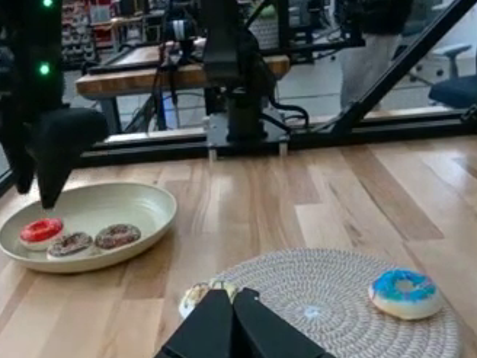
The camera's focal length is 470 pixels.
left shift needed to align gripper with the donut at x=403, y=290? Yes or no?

No

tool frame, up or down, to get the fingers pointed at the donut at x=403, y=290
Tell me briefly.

It's down in the gripper's frame.

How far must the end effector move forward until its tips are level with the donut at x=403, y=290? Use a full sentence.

For the fingertips to be even with the donut at x=403, y=290, the arm must advance 221 mm.

